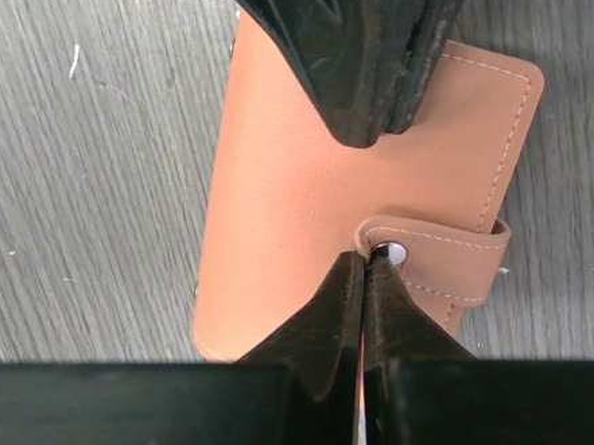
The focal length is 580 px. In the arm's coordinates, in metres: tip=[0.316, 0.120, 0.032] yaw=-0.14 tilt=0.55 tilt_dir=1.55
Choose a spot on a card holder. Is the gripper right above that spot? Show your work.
Card holder: pixel (314, 198)
Spot straight below the gripper: (368, 230)
Offset right in the image ≈ -0.012 m
Offset up in the image ≈ 0.016 m
Image right, in the arm's axes = (cos(yaw), sin(yaw)) = (cos(-0.14), sin(-0.14)) = (0.990, -0.140)
Image up, in the arm's axes = (-sin(yaw), cos(yaw)) = (0.140, 0.990)
Move = offset right * image right + offset up * image up = -0.012 * (0.990, -0.140) + 0.016 * (0.140, 0.990) = (-0.010, 0.018) m
New position = tip + move = (0.316, 0.120) + (-0.010, 0.018) = (0.306, 0.138) m
Distance to move = sqrt((-0.010)^2 + 0.018^2) = 0.021 m
Lined up (within 0.02 m)? 0.021 >= 0.02, so no
